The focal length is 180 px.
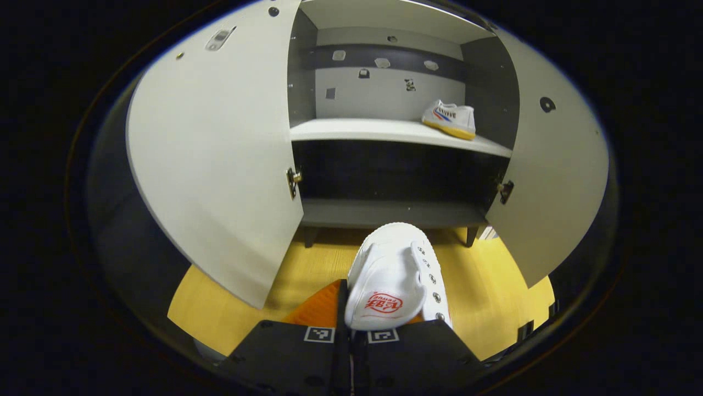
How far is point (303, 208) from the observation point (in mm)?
404

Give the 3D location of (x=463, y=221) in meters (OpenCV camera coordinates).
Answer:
(0.267, 0.057, 0.353)

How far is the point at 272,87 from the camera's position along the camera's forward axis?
0.589ft

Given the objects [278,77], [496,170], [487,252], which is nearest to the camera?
[278,77]

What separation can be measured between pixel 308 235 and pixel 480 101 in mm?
656

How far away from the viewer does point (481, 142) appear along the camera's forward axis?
0.901 feet

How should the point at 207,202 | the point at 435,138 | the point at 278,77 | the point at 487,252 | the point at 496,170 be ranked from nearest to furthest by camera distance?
the point at 207,202 → the point at 278,77 → the point at 435,138 → the point at 496,170 → the point at 487,252

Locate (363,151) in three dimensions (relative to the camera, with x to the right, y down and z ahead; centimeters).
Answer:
(3.9, -17.7, 54.4)

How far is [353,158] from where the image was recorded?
0.56 m

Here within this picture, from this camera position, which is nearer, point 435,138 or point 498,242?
point 435,138

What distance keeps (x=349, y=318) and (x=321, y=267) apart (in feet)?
1.15

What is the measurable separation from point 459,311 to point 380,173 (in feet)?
1.65

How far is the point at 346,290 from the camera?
11.6cm

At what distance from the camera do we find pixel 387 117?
487mm

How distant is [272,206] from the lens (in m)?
0.24

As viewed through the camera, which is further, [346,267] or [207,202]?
[346,267]

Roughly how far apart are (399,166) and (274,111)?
1.460ft

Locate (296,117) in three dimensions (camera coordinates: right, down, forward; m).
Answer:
(-0.118, -0.201, 0.329)

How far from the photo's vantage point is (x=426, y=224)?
356 mm

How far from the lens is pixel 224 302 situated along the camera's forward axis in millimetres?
273

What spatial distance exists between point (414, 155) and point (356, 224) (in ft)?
1.13

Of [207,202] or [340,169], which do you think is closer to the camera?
[207,202]

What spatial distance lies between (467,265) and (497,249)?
153 millimetres
